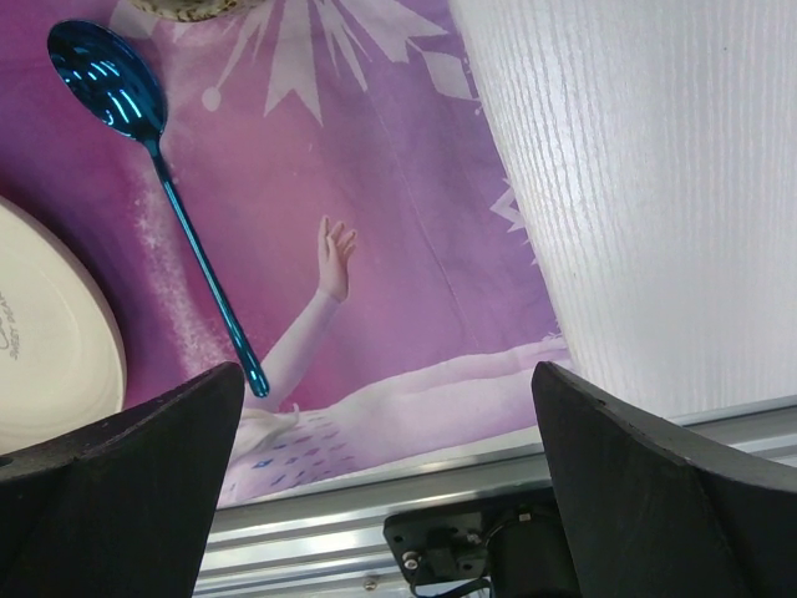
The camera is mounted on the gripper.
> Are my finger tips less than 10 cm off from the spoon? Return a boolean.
False
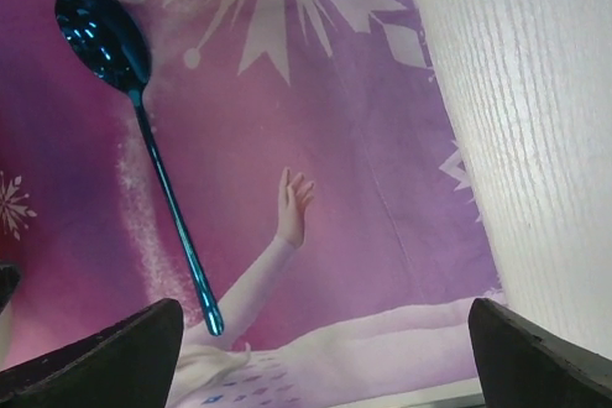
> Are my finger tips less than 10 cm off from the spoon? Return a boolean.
False
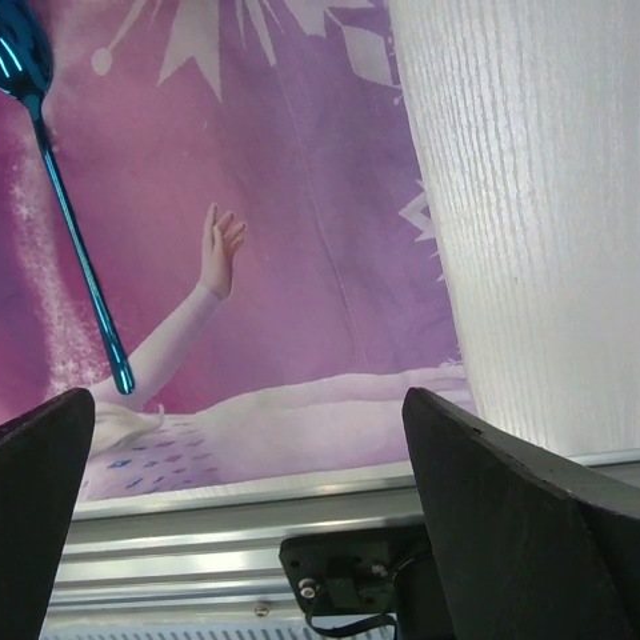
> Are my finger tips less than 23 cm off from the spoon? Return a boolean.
True
